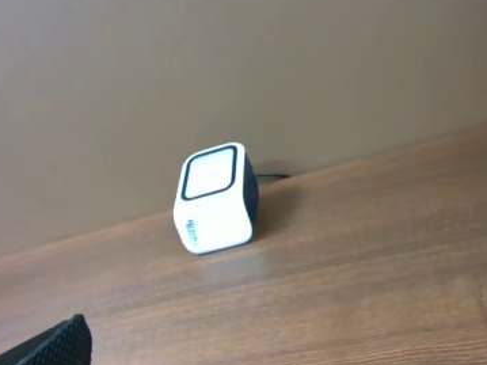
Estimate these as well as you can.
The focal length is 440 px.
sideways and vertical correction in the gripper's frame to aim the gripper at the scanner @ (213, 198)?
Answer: Left by 10.5 centimetres; down by 15.8 centimetres.
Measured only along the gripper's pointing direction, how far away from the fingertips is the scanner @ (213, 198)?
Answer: Approx. 37.9 centimetres.
